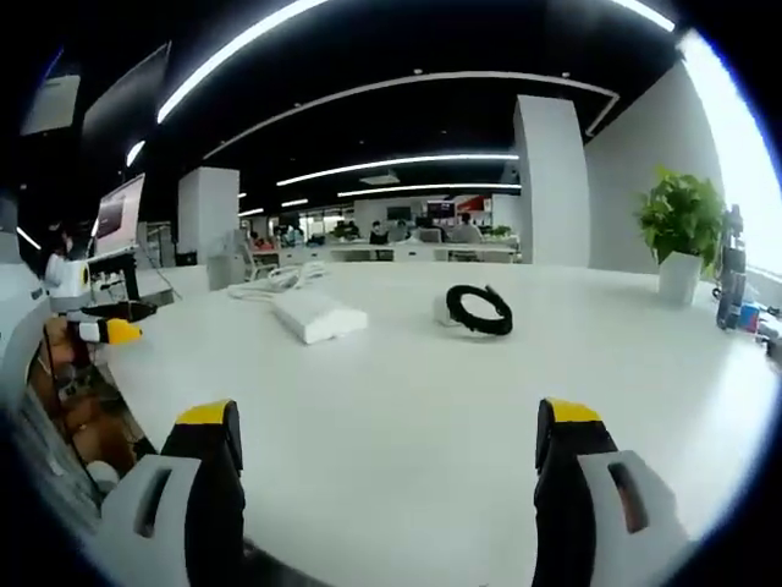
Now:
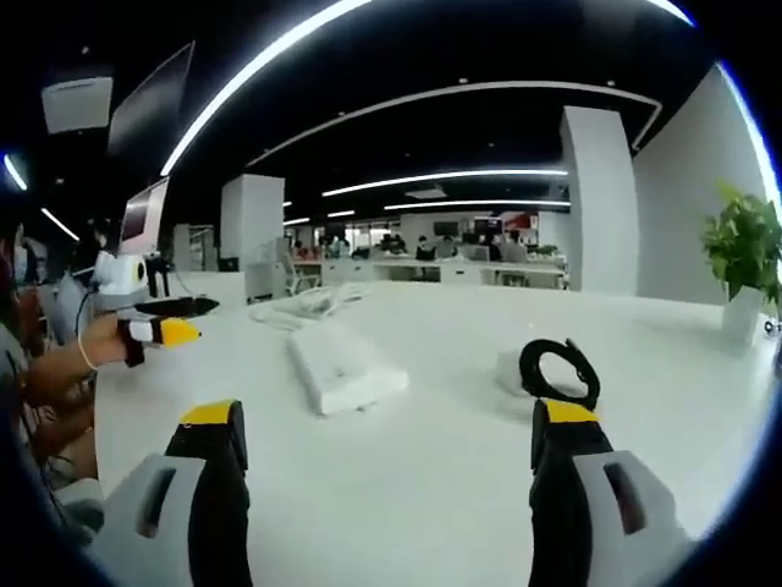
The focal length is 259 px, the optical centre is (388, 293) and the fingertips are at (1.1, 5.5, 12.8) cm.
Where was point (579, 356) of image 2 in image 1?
[497, 298]
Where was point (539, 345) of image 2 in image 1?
[460, 289]
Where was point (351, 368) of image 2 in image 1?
[325, 310]
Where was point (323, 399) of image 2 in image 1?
[306, 329]
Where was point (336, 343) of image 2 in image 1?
[310, 298]
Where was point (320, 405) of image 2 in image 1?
[304, 335]
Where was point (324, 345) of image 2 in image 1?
[300, 303]
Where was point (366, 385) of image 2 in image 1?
[338, 320]
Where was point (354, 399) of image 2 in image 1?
[330, 330]
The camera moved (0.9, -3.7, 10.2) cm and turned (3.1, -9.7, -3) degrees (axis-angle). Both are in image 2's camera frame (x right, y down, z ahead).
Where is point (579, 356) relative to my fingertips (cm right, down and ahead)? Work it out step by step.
In image 1: (497, 298)
Lens distortion: too large to triangulate
Depth ≈ 21.4 cm
Right of the camera ≈ 20.3 cm
Down from the camera ≈ 6.7 cm
Offset = (right, down, depth) − fingertips = (20.3, 6.7, 21.4) − (1.1, 5.5, 12.8) = (19.2, 1.2, 8.6) cm
If I closed now, would that point be between the fingertips? no
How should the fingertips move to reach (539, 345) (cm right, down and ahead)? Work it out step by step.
In image 1: (460, 289)
Lens distortion: too large to triangulate
Depth ≈ 23.1 cm
Right of the camera ≈ 15.6 cm
Down from the camera ≈ 5.3 cm
Offset = (right, down, depth) − fingertips = (15.6, 5.3, 23.1) − (1.1, 5.5, 12.8) = (14.5, -0.2, 10.3) cm
If I closed now, would that point be between the fingertips? no
